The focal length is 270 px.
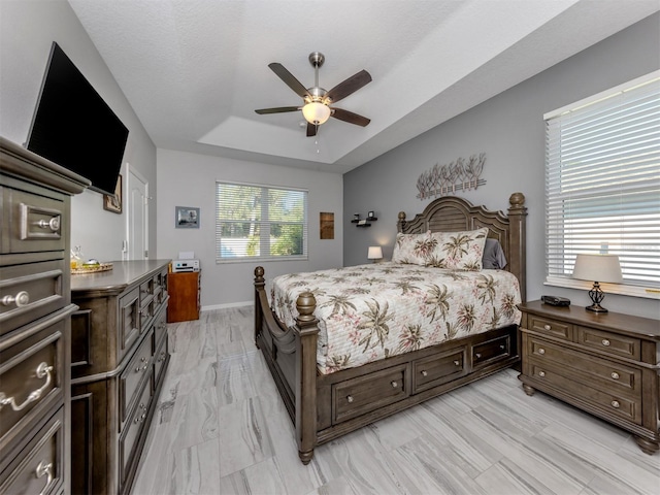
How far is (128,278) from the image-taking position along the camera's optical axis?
1279 millimetres

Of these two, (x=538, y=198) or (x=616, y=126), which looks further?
(x=538, y=198)

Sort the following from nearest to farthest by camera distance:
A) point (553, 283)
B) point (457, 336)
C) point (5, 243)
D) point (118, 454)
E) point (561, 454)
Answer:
point (5, 243) → point (118, 454) → point (561, 454) → point (457, 336) → point (553, 283)

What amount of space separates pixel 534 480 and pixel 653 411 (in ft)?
2.82

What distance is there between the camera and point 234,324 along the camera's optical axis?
3975mm

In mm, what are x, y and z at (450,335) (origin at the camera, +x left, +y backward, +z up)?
(-920, -2051, -675)

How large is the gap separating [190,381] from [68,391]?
1773 mm

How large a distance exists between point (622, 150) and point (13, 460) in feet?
11.7

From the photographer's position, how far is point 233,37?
229cm

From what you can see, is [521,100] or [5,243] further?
[521,100]

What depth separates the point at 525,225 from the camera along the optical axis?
2732mm

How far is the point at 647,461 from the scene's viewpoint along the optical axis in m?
1.52

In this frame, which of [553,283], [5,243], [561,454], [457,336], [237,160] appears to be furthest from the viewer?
[237,160]

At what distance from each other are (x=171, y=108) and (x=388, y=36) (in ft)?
8.21

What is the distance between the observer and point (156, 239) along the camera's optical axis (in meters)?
4.35

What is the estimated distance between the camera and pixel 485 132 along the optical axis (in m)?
3.11

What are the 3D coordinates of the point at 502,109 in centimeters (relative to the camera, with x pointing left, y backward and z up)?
(-189, -292, 150)

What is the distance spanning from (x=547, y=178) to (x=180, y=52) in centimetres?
348

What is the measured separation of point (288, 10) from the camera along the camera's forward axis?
2240 millimetres

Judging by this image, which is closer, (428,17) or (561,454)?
(561,454)

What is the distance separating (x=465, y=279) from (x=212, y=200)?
13.9ft

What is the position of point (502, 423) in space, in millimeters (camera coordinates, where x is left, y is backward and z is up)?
(-1175, -1822, -1196)

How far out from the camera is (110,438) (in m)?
1.11
